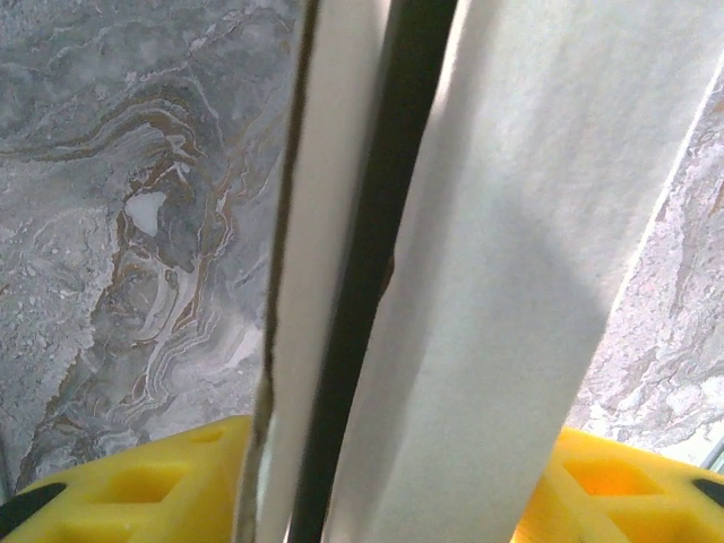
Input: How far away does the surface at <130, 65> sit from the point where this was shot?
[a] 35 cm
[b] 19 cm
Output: b
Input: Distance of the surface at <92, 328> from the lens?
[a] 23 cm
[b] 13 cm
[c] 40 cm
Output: a
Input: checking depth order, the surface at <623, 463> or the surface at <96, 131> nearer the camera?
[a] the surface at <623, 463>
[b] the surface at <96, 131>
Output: a
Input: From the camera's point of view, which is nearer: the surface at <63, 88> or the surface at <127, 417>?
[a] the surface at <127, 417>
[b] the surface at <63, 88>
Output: b
